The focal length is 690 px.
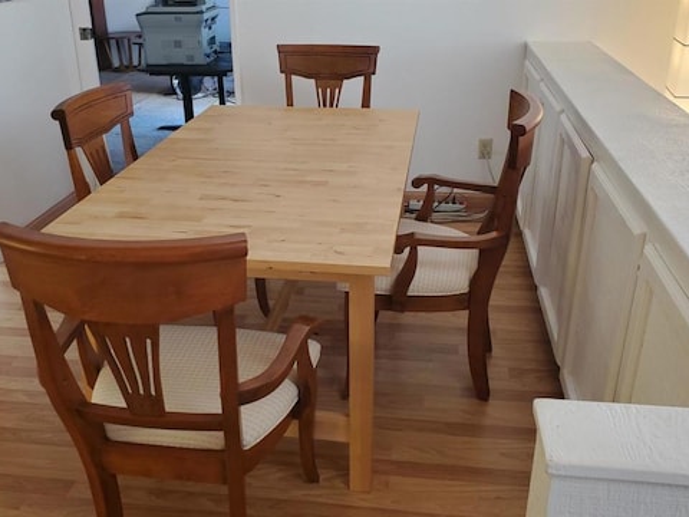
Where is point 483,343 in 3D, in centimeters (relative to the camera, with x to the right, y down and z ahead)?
(44, 27, 219)

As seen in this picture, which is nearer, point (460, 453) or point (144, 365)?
point (144, 365)

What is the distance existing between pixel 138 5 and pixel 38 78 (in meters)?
4.43

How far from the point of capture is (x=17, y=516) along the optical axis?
71.2 inches

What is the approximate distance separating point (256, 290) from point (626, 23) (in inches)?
90.1

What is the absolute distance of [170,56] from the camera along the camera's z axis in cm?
470

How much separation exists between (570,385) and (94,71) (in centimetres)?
309

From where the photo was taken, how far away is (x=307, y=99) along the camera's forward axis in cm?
382

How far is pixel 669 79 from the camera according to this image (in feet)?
11.6

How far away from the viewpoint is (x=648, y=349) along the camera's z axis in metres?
1.42

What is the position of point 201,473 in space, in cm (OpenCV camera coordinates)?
(-29, 44, 140)

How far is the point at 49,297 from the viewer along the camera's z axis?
113cm

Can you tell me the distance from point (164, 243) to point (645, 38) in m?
3.21

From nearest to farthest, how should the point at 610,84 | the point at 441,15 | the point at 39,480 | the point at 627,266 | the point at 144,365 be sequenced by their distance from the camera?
1. the point at 144,365
2. the point at 627,266
3. the point at 39,480
4. the point at 610,84
5. the point at 441,15

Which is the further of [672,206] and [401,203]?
[401,203]

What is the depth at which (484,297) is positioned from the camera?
209 centimetres

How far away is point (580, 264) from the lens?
2047 millimetres

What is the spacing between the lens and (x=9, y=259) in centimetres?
114

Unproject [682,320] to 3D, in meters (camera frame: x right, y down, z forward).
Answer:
(0.59, 0.11, 1.22)

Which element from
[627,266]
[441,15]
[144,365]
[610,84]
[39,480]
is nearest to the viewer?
[144,365]

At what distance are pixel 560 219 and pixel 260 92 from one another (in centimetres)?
203

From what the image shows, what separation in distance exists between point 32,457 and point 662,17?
133 inches

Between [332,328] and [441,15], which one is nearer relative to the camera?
[332,328]
